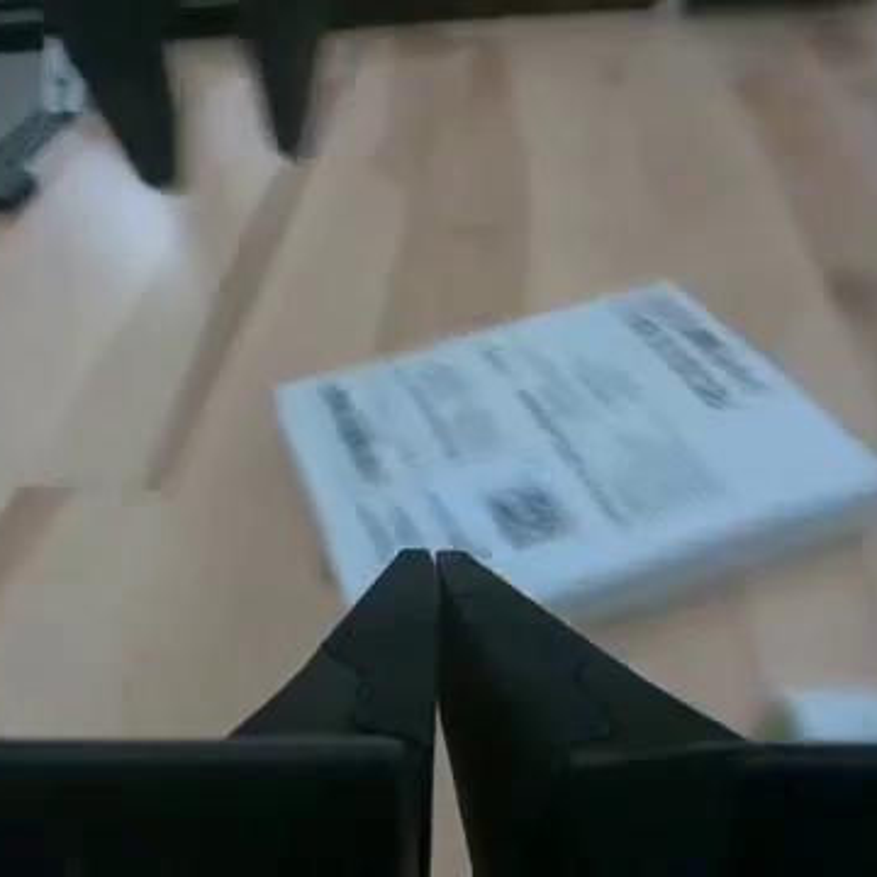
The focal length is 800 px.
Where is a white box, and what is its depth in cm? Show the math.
Location: (600, 476)
Edges: (323, 532), (810, 399)
Size in pixels = √((810 − 323)² + (532 − 399)²) = 505 px
Real size ≈ 11.9 cm
Depth = focal length × real size ÷ size in pixels = 800 × 11.9 ÷ 505 = 18.9 cm
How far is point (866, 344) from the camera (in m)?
0.218
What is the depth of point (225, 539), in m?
0.191
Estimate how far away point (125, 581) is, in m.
0.185
